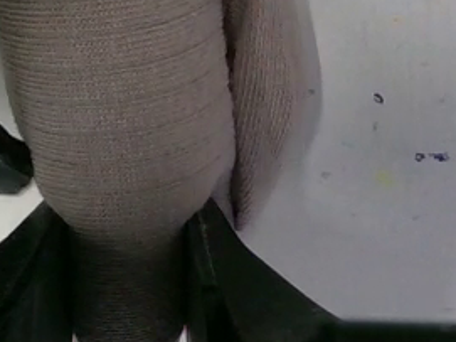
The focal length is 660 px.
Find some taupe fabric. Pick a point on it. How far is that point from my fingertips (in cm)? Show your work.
Where the fingertips would meet: pixel (132, 202), depth: about 14.9 cm
Taupe fabric: pixel (140, 4), depth: about 10.1 cm
Forward = object depth - fingertip depth = 10.1 - 14.9 = -4.8 cm
Right of the fingertips: about 0.3 cm
Down from the fingertips: about -3.6 cm
Straight-line distance = sqrt(forward^2 + right^2 + down^2) = sqrt((-4.8)^2 + 0.3^2 + (-3.6)^2) = 6.0 cm
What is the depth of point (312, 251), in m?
0.155
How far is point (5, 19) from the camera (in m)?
0.106
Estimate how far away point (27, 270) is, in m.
0.095
